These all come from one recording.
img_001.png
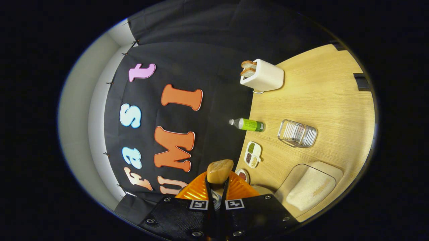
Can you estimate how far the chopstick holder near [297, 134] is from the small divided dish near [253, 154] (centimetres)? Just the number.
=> 38.1
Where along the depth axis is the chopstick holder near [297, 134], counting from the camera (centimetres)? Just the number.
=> 28.3
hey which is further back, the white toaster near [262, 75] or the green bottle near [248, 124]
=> green bottle
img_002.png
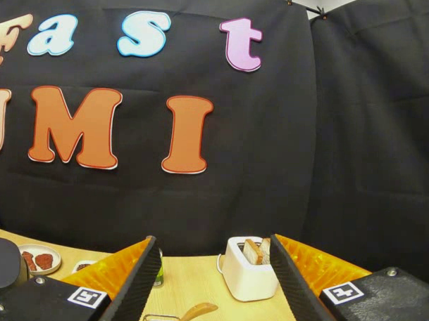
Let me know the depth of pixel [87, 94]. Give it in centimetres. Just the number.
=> 66.9
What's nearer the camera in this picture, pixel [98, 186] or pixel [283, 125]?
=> pixel [98, 186]
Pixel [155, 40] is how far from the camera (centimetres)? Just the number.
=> 70.6
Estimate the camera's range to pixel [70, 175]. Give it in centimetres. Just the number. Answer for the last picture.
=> 70.4
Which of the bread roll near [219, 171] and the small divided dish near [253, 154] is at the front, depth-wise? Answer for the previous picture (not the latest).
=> bread roll
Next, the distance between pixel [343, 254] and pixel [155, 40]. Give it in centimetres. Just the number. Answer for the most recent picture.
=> 118.6
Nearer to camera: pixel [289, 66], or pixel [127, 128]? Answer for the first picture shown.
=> pixel [289, 66]
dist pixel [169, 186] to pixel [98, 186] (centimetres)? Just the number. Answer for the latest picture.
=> 26.9
